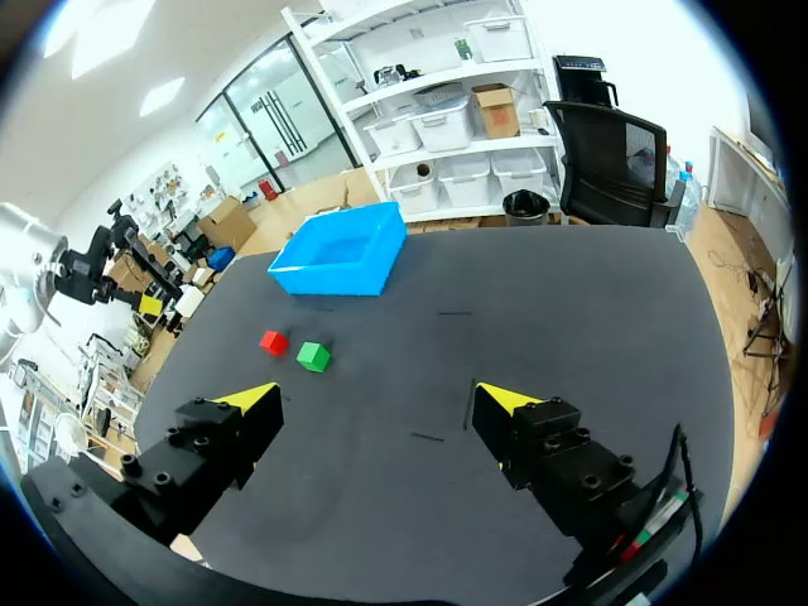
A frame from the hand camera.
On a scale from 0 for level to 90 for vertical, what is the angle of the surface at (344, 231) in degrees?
83
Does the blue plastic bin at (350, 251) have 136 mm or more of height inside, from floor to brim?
no
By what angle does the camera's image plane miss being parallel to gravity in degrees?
45
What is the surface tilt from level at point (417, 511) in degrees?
0
